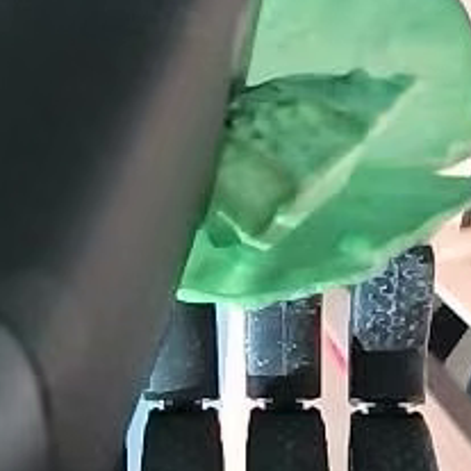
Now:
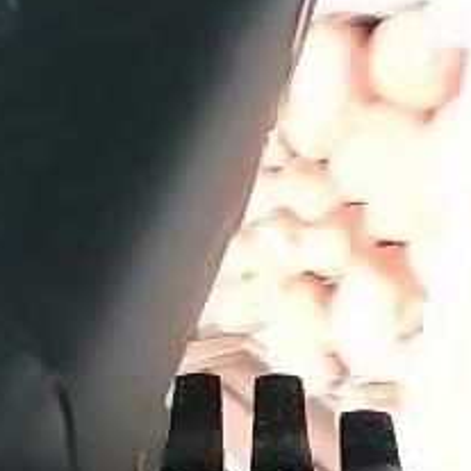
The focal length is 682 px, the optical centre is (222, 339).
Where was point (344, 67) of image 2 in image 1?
out of view
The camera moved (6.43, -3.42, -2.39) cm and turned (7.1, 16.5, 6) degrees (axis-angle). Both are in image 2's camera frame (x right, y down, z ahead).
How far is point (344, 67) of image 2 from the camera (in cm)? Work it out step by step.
Same point in image 1: out of view, so can't triangulate
Depth by eye ≈ 43.3 cm
